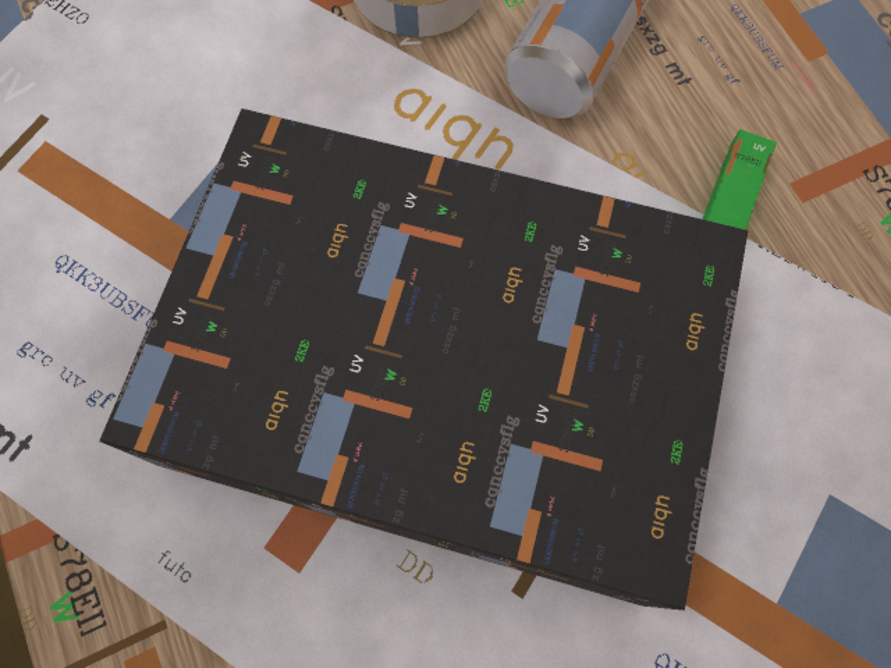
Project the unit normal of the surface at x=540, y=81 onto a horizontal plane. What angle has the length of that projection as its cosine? 0 degrees
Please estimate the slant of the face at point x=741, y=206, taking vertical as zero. 90 degrees
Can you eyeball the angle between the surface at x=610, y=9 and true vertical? 57 degrees
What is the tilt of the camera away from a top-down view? 19 degrees
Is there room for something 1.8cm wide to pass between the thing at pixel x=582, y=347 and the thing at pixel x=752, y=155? Yep
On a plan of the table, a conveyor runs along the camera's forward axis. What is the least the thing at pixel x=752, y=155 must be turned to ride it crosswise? 66 degrees
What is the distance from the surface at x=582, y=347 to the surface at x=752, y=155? 17.2cm
